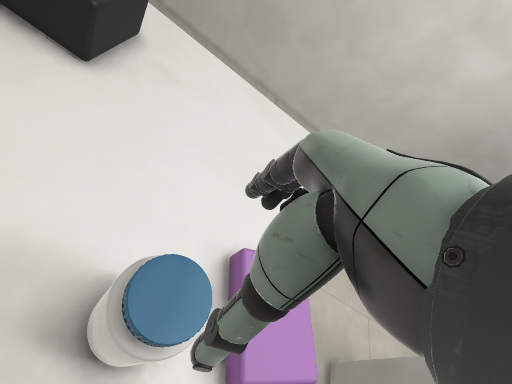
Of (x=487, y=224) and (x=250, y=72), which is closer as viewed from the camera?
(x=487, y=224)

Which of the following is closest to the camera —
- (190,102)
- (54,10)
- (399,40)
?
(54,10)

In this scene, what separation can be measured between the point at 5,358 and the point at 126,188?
0.919 ft

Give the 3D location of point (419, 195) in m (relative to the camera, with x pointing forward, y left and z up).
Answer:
(0.062, -0.037, -0.001)

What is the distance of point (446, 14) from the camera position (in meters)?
1.891

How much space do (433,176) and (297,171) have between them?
6.3 cm

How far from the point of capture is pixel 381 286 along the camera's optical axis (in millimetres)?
63

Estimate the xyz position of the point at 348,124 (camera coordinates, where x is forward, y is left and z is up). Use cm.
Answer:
(263.3, -89.4, 65.2)

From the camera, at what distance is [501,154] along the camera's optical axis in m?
2.472

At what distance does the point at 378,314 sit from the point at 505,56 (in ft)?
9.167

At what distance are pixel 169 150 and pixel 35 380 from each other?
0.429 m

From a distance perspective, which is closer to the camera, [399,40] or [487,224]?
[487,224]

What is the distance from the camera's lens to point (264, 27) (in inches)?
87.62

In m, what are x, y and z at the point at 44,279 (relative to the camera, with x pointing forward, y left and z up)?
(0.376, 0.292, -0.121)

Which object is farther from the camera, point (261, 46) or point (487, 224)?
point (261, 46)

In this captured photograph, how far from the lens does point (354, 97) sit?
8.004 ft

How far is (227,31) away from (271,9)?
41.5 cm

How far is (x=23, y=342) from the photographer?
0.335 m

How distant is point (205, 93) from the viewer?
0.776 meters

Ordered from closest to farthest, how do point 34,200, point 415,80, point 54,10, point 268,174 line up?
point 268,174 < point 34,200 < point 54,10 < point 415,80

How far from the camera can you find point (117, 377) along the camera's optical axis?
1.211 feet

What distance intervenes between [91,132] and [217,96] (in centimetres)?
38.3

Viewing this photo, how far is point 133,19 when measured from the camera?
2.143ft
